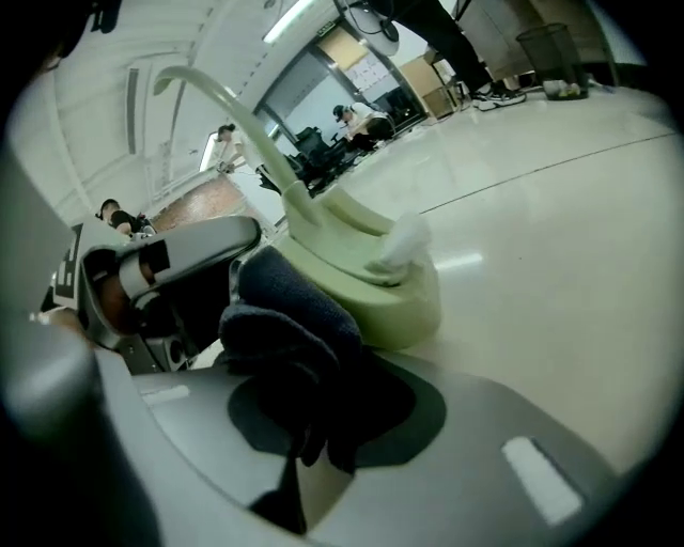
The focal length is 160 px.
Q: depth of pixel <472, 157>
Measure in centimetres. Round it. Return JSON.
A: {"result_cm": 22}
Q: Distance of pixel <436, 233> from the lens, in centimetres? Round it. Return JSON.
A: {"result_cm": 17}
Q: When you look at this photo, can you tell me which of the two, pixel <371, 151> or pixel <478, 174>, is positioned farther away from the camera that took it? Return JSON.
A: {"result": "pixel <371, 151>"}
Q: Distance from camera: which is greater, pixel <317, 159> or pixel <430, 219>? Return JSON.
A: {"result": "pixel <317, 159>"}
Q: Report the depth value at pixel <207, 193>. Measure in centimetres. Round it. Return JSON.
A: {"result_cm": 336}
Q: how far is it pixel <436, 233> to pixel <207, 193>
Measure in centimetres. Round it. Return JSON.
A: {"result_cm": 529}
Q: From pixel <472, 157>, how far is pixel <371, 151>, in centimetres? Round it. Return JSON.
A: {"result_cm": 260}
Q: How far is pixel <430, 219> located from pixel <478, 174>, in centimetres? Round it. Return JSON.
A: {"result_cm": 12}
